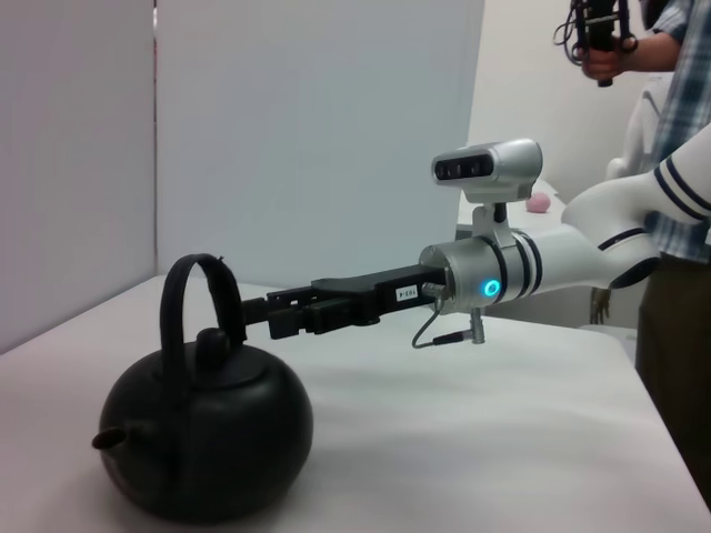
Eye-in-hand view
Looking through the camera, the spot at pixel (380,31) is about 80.4 centimeters away.
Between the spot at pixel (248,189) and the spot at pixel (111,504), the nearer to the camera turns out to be the spot at pixel (111,504).
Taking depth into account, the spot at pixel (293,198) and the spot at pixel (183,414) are 52.5 centimeters apart.
